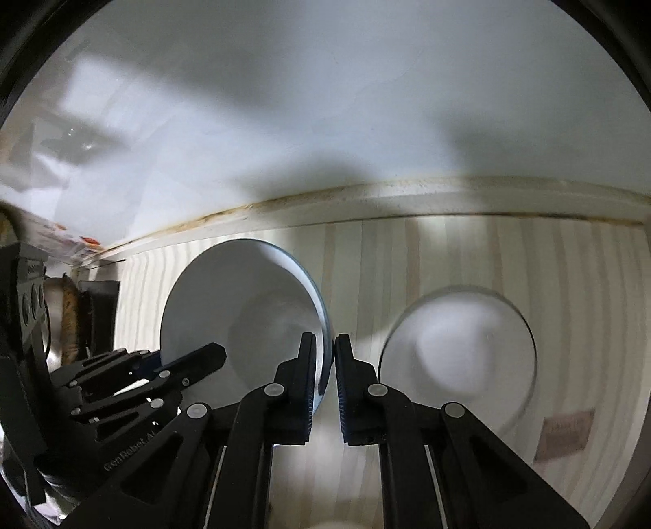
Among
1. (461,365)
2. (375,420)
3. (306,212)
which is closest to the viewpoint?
(375,420)

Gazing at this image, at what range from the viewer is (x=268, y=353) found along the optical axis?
0.561 feet

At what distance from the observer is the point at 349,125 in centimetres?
13.6

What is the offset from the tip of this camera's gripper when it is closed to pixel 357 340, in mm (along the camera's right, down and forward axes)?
(30, 23, 95)

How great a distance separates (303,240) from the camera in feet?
0.885

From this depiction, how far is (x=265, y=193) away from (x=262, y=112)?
107 mm

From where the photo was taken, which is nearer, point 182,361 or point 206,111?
point 206,111

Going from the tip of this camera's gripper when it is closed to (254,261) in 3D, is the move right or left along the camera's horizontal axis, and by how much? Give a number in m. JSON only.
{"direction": "left", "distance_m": 0.044}

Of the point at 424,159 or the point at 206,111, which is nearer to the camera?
the point at 206,111

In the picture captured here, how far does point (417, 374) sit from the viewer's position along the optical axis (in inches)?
7.69

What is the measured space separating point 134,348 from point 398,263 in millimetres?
496

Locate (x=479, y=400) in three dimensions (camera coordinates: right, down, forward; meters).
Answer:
(0.136, 0.107, 0.166)

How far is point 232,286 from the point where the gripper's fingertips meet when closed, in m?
0.077

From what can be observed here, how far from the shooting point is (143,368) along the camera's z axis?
5.45 inches

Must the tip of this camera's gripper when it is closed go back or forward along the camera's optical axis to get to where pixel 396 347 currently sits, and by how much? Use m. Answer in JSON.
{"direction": "forward", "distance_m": 0.079}

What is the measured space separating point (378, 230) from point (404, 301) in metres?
0.074

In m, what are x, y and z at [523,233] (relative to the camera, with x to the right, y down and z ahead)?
(0.189, -0.041, 0.179)

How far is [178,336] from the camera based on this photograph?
0.148m

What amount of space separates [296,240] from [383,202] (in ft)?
0.352

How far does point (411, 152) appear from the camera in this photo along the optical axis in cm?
15.6

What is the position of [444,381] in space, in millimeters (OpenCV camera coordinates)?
(105, 90, 184)

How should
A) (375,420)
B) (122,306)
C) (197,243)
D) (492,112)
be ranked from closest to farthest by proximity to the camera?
(375,420) < (492,112) < (197,243) < (122,306)

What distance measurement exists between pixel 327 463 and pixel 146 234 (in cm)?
43.7

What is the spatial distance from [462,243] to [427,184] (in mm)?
63

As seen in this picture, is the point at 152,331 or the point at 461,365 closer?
the point at 461,365

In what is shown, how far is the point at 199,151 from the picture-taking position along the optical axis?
6.32 inches

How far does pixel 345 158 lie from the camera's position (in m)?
0.172
